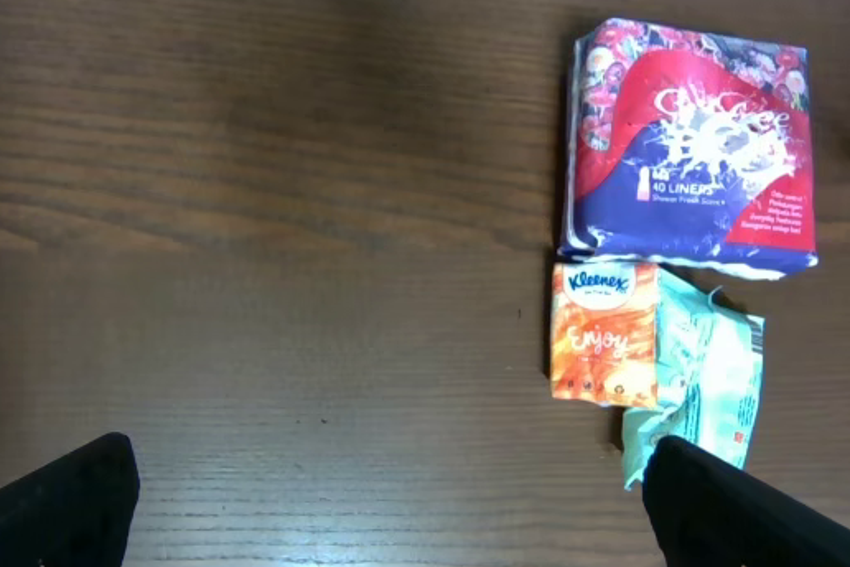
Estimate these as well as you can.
**Suppose the image is cut in two down the middle and only the right piece is saved. Is the purple liner pack in the saved piece?**
Yes

**If something struck the purple liner pack on its right as seen in the photo, would the purple liner pack move toward the edge or the middle of the frame?**
The middle

